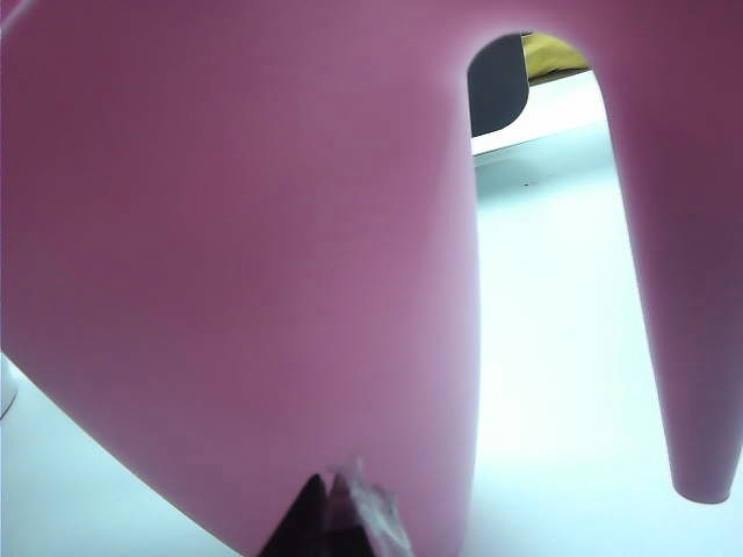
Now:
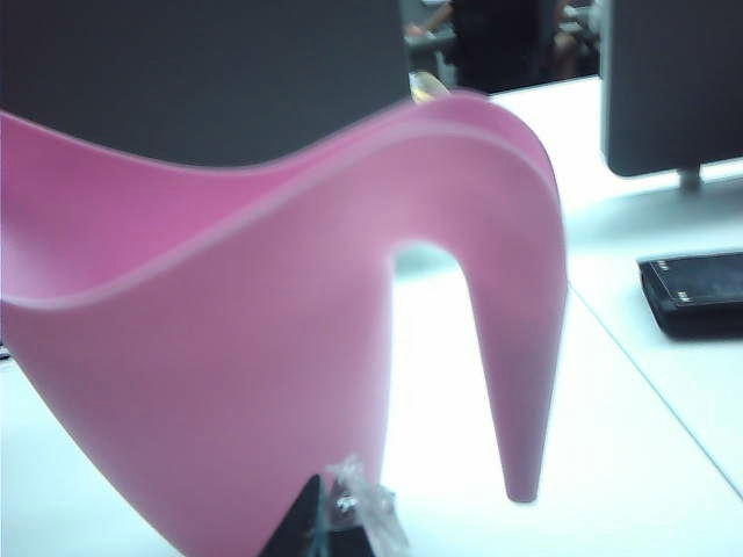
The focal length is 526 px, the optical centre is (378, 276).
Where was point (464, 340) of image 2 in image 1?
[589, 266]
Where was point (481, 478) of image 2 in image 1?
[619, 446]
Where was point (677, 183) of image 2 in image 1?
out of view
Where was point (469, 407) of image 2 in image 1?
[598, 350]
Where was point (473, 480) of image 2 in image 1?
[607, 448]
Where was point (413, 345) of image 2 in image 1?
[520, 275]
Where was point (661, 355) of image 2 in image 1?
out of view
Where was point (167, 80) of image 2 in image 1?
out of view
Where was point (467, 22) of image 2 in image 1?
out of view
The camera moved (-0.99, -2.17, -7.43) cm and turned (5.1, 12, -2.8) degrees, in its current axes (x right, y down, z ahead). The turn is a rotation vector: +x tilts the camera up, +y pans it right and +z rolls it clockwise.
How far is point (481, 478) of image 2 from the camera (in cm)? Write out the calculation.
In image 1: (619, 446)
Lens distortion: small
Corrected for the turn = (619, 446) rotated by (-5.1, -12, 2.8) degrees = (492, 494)
Shift in y = 494 − 478 = 16 px
Pixels from centre = 494 − 276 = 218 px
Depth = (focal length × move down − pixels from centre × move ahead) ÷ shift = (526 × (-2.17) − 218 × (-7.43)) ÷ 16 = (-1141.42 − (-1619.74)) ÷ 16 = 478.32 ÷ 16 = 29.9 cm
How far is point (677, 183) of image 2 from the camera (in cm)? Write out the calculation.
In image 1: out of view, so can't triangulate
Depth by eye ≈ 61.1 cm
